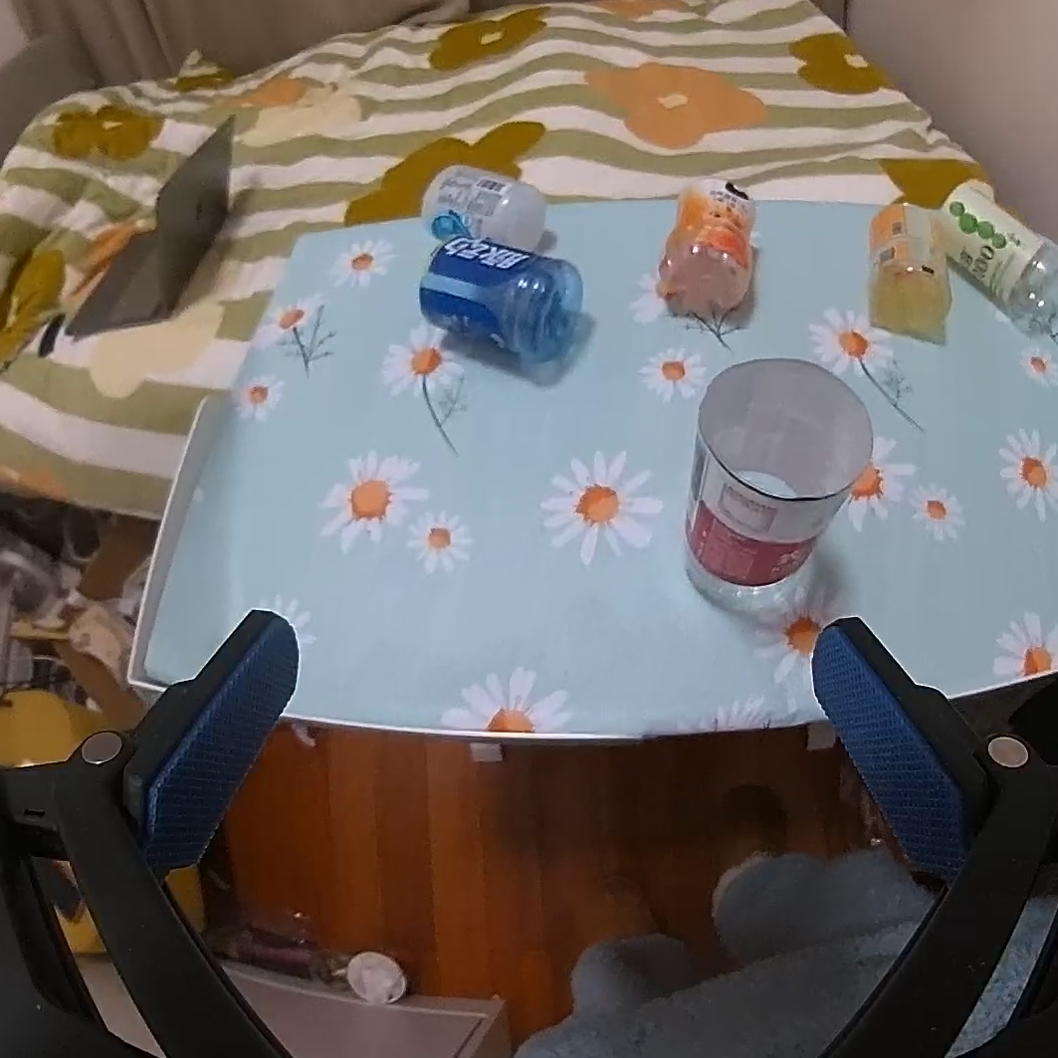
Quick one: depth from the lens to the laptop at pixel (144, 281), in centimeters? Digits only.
79.2
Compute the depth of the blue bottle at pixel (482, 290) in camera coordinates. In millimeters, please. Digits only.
355
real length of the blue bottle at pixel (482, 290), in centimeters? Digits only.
10.1
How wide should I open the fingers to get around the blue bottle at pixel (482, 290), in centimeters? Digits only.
6.0
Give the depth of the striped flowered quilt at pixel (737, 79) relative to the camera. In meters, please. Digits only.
0.919
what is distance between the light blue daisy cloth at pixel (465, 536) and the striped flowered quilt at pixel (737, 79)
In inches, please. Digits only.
38.7
